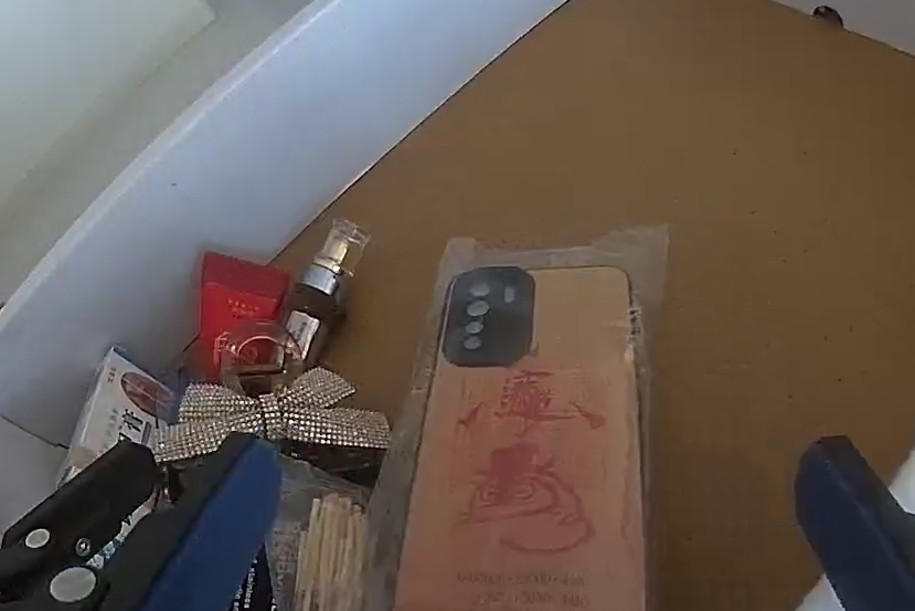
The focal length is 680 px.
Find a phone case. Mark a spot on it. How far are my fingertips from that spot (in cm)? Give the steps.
Where the fingertips would meet: at (536, 442), depth ≈ 12.9 cm
Phone case: at (523, 534), depth ≈ 18.3 cm
Forward = object depth - fingertip depth = 18.3 - 12.9 = 5.4 cm
Right of the fingertips ≈ -0.3 cm
Down from the fingertips ≈ 4.3 cm
Straight-line distance = sqrt(forward^2 + right^2 + down^2) = sqrt(5.4^2 + (-0.3)^2 + 4.3^2) = 6.9 cm
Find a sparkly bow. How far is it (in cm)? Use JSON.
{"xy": [297, 413], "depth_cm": 23.0}
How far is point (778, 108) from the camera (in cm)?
30.6
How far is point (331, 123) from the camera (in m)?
0.32
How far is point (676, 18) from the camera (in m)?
0.36
